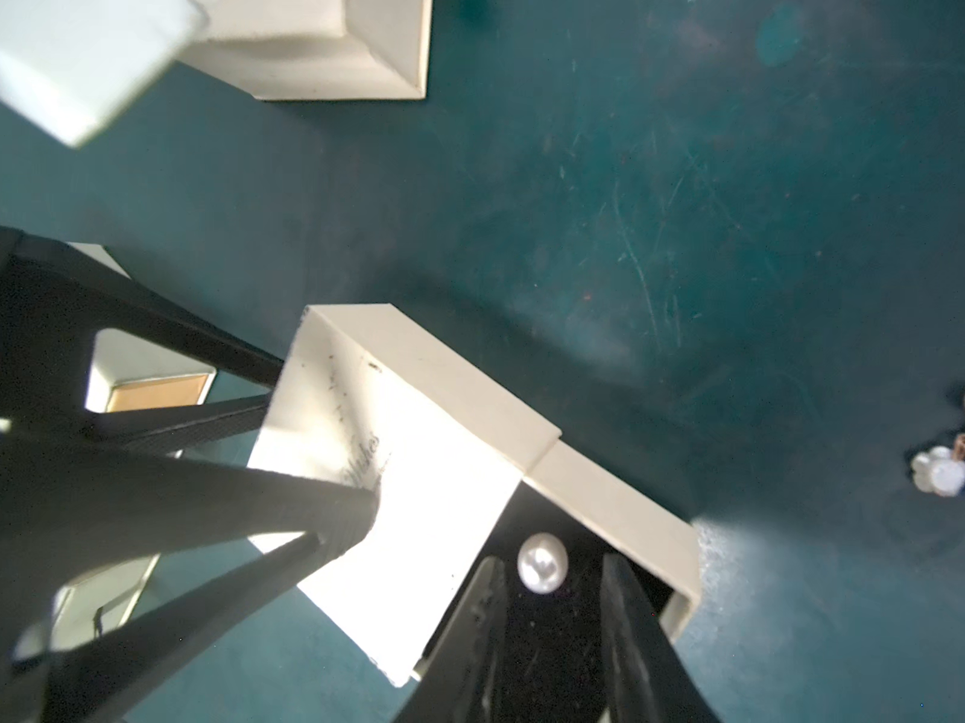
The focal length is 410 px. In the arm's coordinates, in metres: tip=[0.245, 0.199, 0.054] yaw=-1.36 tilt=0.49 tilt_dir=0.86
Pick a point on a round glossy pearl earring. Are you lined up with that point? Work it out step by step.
Round glossy pearl earring: at (543, 561)
Going straight down, the gripper lands at: (547, 568)
Gap right in the picture ~ -0.001 m
Gap up in the picture ~ 0.001 m
Picture right, in the arm's axes = (cos(yaw), sin(yaw)) = (cos(-1.36), sin(-1.36)) = (0.209, -0.978)
Picture up, in the arm's axes = (-sin(yaw), cos(yaw)) = (0.978, 0.209)
Move = gap right * picture right + gap up * picture up = -0.001 * (0.209, -0.978) + 0.001 * (0.978, 0.209) = (0.001, 0.001) m
Goal = tip + move = (0.245, 0.199) + (0.001, 0.001) = (0.246, 0.200) m
Length of the move = sqrt(0.001**2 + 0.001**2) = 0.001 m
Lined up (within 0.02 m)? 0.001 < 0.02, so yes
